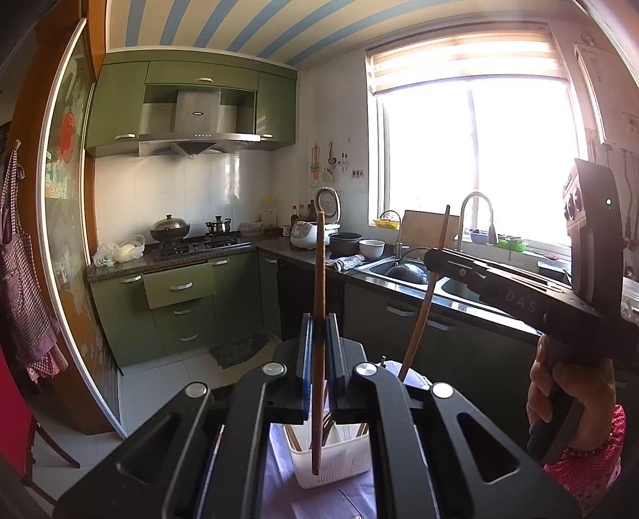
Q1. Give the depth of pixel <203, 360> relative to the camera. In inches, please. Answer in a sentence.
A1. The camera is separated from pixel <203, 360> by 64.2 in.

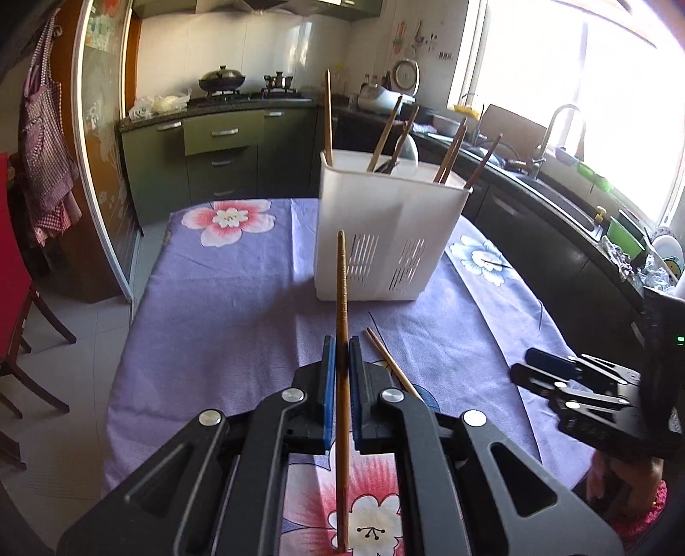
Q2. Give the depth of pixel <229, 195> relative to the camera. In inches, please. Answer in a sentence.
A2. The camera is separated from pixel <229, 195> by 63.3 in.

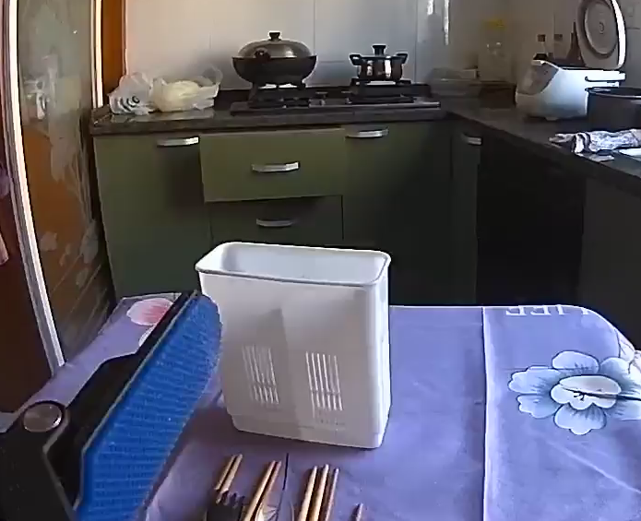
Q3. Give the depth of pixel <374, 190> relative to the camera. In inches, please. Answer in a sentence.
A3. The camera is separated from pixel <374, 190> by 77.6 in.

